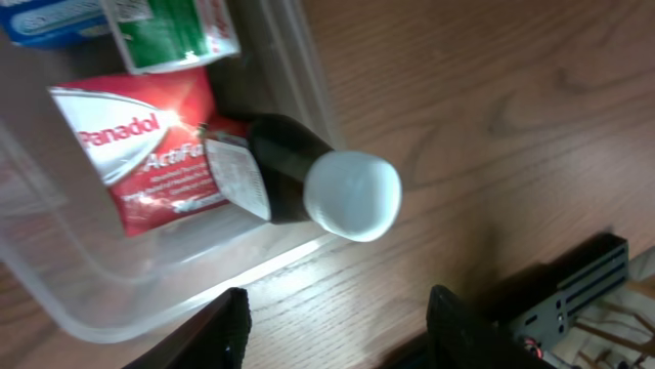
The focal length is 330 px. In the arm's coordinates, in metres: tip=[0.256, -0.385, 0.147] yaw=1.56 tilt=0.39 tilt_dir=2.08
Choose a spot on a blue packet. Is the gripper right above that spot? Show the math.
Blue packet: pixel (46, 24)
Spot straight below the gripper: (285, 228)
Offset right in the picture ~ -0.099 m
Offset up in the picture ~ 0.090 m
Picture right, in the arm's axes = (cos(yaw), sin(yaw)) = (cos(1.56), sin(1.56)) = (0.011, 1.000)
Picture up, in the arm's axes = (-sin(yaw), cos(yaw)) = (-1.000, 0.011)
Move = offset right * picture right + offset up * picture up = -0.099 * (0.011, 1.000) + 0.090 * (-1.000, 0.011) = (-0.091, -0.098) m
Target = tip + move = (0.256, -0.385) + (-0.091, -0.098) = (0.165, -0.483) m
Length of the move = sqrt((-0.091)**2 + (-0.098)**2) = 0.134 m
Lined up (within 0.02 m)? 0.134 >= 0.02, so no
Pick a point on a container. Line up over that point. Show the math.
Container: pixel (115, 285)
Spot straight below the gripper: (285, 228)
Offset right in the picture ~ -0.100 m
Offset up in the picture ~ -0.070 m
Picture right, in the arm's axes = (cos(yaw), sin(yaw)) = (cos(1.56), sin(1.56)) = (0.011, 1.000)
Picture up, in the arm's axes = (-sin(yaw), cos(yaw)) = (-1.000, 0.011)
Move = offset right * picture right + offset up * picture up = -0.100 * (0.011, 1.000) + (-0.070) * (-1.000, 0.011) = (0.069, -0.101) m
Target = tip + move = (0.256, -0.385) + (0.069, -0.101) = (0.325, -0.486) m
Length of the move = sqrt(0.069**2 + (-0.101)**2) = 0.122 m
Lined up before moving (within 0.02 m)? 0.122 >= 0.02, so no
